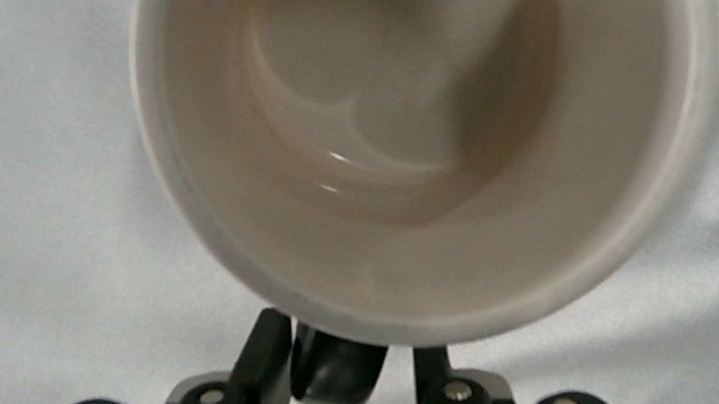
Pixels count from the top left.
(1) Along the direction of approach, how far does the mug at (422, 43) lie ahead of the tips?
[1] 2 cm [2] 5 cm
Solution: 1
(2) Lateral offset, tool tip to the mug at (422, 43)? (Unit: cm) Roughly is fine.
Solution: right by 2 cm
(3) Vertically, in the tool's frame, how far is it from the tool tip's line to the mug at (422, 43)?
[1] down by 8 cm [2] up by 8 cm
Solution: 2
